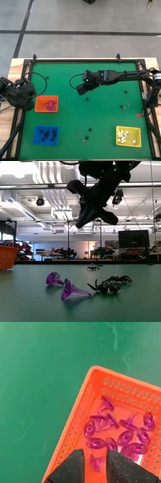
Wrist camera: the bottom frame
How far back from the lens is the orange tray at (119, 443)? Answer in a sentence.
The orange tray at (119, 443) lies at roughly 11.6 inches from the camera.
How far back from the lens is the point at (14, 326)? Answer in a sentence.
The point at (14, 326) lies at roughly 14.0 inches from the camera.
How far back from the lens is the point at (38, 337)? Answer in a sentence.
The point at (38, 337) lies at roughly 13.7 inches from the camera.
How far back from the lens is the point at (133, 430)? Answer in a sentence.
The point at (133, 430) lies at roughly 11.8 inches from the camera.
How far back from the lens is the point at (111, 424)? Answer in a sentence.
The point at (111, 424) lies at roughly 11.9 inches from the camera.
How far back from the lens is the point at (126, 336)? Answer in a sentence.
The point at (126, 336) lies at roughly 13.5 inches from the camera.
